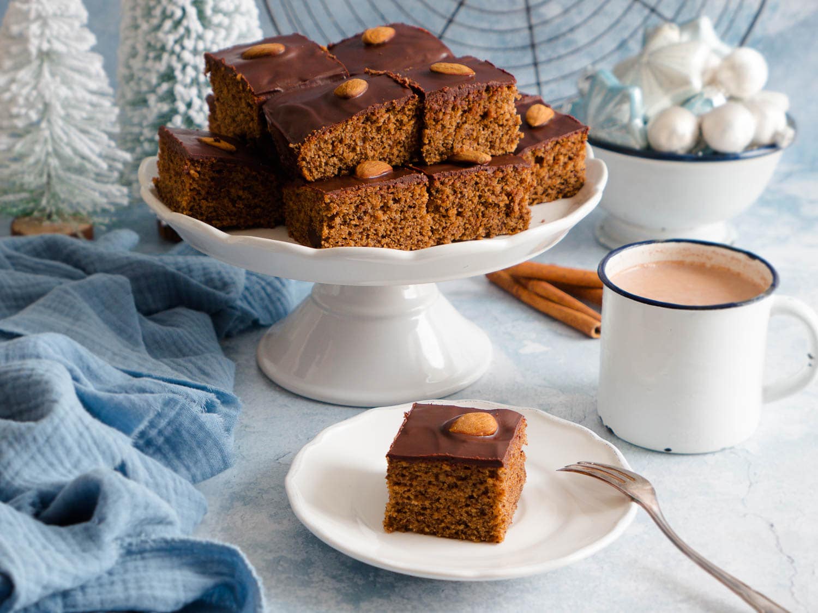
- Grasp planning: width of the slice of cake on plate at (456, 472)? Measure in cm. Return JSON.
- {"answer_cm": 6.4}
